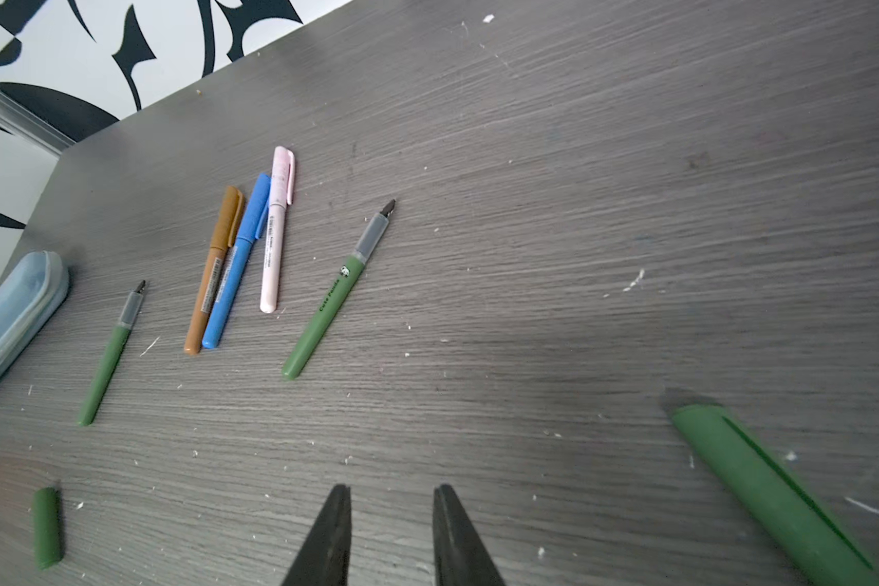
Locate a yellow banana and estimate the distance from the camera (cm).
not in frame
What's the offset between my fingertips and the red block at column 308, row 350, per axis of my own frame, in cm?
not found
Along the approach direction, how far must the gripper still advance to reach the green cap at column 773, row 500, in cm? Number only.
0.8
